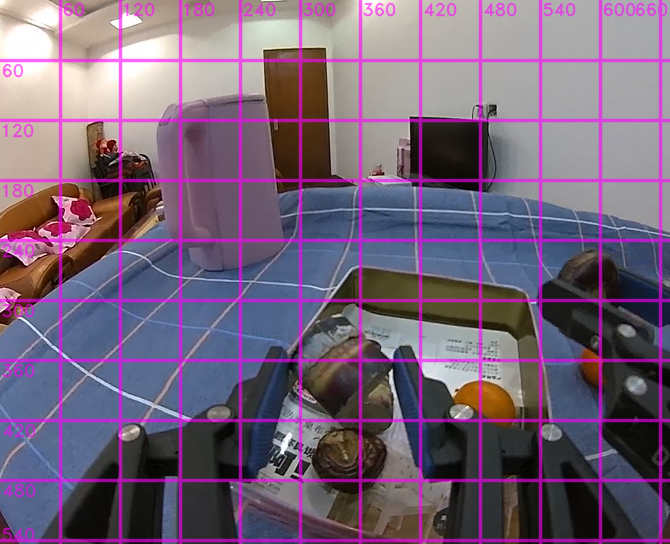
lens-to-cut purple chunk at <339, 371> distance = 11 cm
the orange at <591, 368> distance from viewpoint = 16 cm
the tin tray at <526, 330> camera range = 19 cm
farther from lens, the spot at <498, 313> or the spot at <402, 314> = the spot at <402, 314>
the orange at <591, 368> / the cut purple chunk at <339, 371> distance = 20 cm
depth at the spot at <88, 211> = 223 cm
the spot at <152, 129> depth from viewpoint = 332 cm
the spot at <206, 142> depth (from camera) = 30 cm
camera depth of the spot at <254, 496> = 10 cm
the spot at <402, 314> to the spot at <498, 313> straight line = 9 cm
